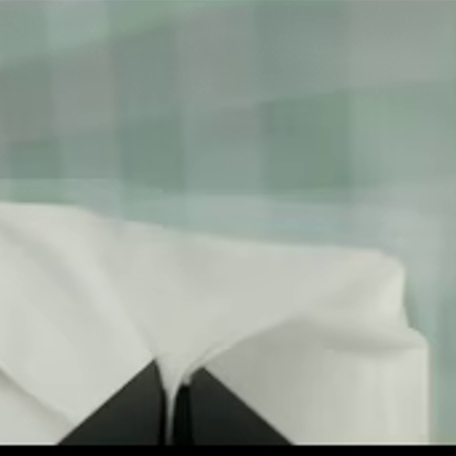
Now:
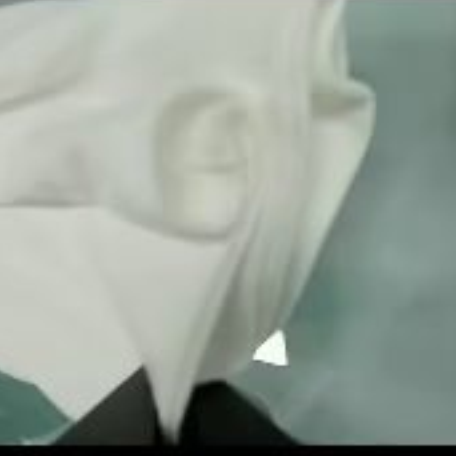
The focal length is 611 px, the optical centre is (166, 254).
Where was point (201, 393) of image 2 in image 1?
on the gripper
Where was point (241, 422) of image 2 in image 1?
on the gripper
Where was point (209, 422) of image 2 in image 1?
on the gripper
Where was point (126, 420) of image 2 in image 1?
on the gripper
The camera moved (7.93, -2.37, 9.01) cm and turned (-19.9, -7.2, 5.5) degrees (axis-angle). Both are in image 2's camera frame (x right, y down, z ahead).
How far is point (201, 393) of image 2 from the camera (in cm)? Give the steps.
Match in image 1: it moves with the camera, so can't triangulate
Estimated depth ≈ 16.2 cm
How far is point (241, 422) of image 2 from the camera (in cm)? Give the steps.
Match in image 1: it moves with the camera, so can't triangulate
Estimated depth ≈ 14.2 cm
